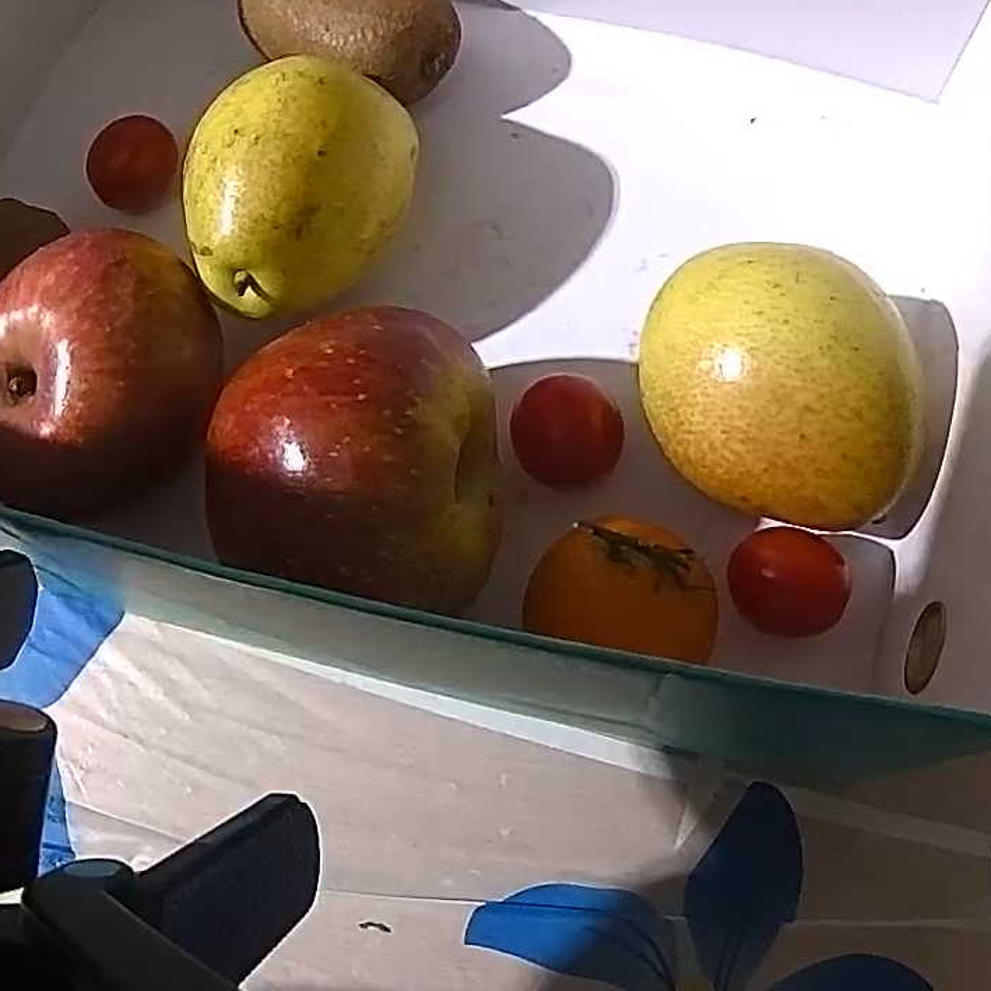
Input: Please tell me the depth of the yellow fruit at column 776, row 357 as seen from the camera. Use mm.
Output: 205
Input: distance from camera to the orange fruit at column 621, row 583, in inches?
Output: 8.2
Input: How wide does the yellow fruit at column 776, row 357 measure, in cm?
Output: 6.0
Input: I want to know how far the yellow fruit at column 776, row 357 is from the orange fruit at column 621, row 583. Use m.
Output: 0.055
